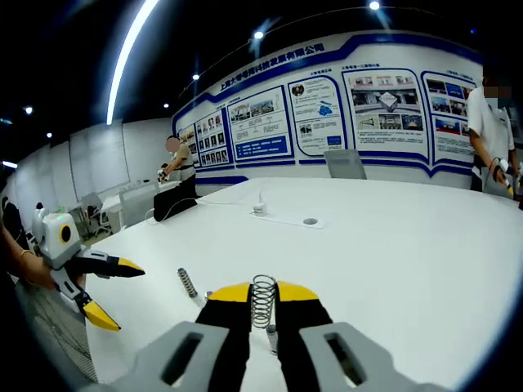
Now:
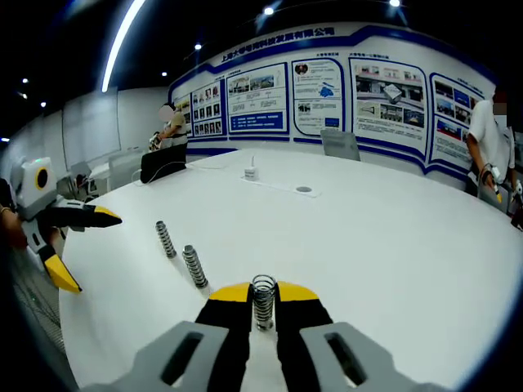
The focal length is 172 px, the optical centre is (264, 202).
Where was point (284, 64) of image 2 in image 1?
[281, 87]
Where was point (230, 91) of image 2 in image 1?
[232, 119]
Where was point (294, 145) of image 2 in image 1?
[300, 168]
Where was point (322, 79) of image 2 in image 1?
[319, 98]
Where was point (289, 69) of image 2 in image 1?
[286, 91]
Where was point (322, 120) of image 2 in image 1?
[324, 139]
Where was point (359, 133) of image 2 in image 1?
[361, 147]
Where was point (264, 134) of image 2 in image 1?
[270, 159]
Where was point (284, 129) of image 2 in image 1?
[289, 152]
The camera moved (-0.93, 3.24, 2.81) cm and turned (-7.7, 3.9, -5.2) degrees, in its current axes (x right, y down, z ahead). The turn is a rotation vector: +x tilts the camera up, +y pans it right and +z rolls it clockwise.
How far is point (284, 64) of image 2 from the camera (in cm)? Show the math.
Match in image 1: (281, 87)
Lens distortion: too large to triangulate
Depth by eye ≈ 177.7 cm
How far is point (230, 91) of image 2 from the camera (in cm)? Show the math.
Match in image 1: (232, 119)
Lens distortion: too large to triangulate
Depth by eye ≈ 246.6 cm
